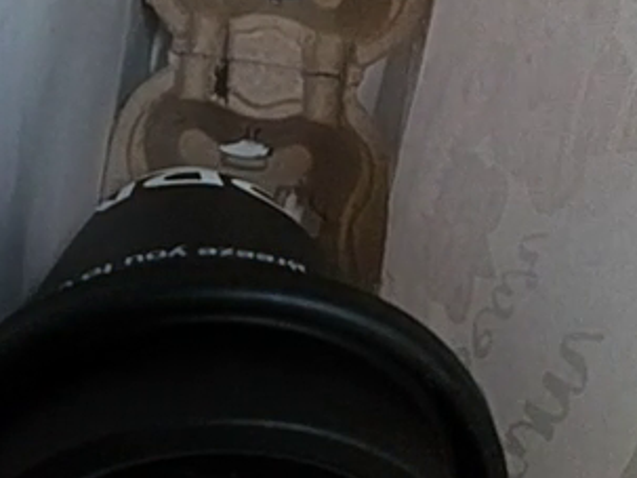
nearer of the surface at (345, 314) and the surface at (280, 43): The surface at (345, 314).
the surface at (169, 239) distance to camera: 99 millimetres.
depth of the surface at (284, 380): 78 millimetres.
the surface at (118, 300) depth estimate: 79 millimetres.
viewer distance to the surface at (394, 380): 88 millimetres.
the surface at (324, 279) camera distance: 86 millimetres.
